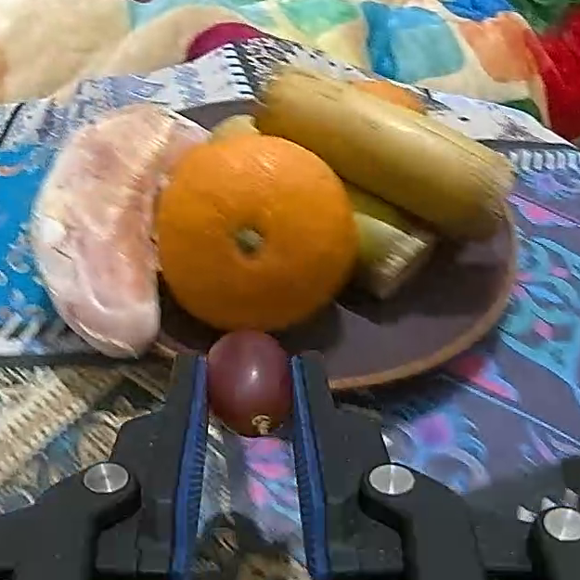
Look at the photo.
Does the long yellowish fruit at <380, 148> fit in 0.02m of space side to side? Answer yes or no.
No
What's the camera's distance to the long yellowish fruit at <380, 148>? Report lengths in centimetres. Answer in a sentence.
In this image, the depth of the long yellowish fruit at <380, 148> is roughly 20.1cm.
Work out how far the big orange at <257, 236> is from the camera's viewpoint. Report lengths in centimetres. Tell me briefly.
The depth of the big orange at <257, 236> is 17.1cm.
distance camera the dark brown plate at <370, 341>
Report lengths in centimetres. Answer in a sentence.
From the viewpoint of this photo, the dark brown plate at <370, 341> is 19.9cm away.
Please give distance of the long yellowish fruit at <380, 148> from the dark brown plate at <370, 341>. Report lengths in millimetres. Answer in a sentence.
The vector from the long yellowish fruit at <380, 148> to the dark brown plate at <370, 341> has a length of 69mm.
